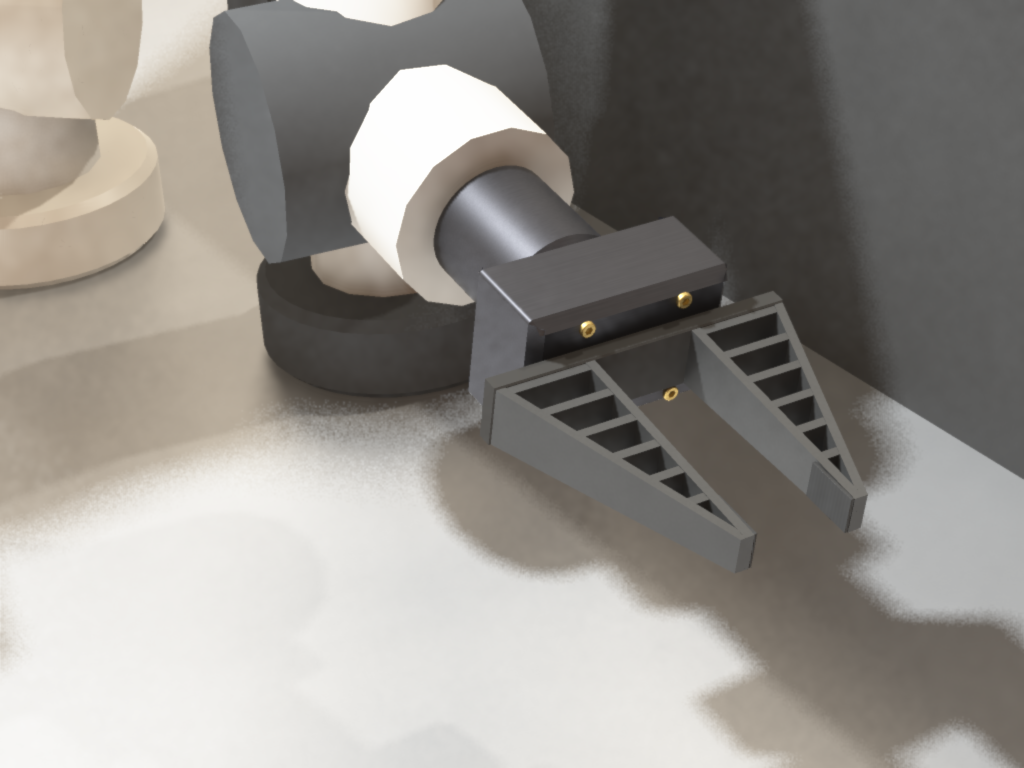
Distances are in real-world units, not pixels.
How far would I have to move to get from point (699, 362) to point (722, 430) in a straight line?
Somewhere around 8.8 inches.

what's the real distance point (712, 418) to point (468, 346)
Around 4.0 inches, point to point.

What's the z-distance of point (238, 633) from the camera?
34.5 inches from the camera.

What's the depth of point (712, 418) in this frame?
Around 38.6 inches.

Of point (959, 23) and point (699, 362), which has the smaller depth?
Going with point (699, 362).

What's the z-distance of point (722, 430) from the camera?
38.3 inches.

How far away does point (460, 323) sit from the point where this was shot?
Around 39.2 inches.

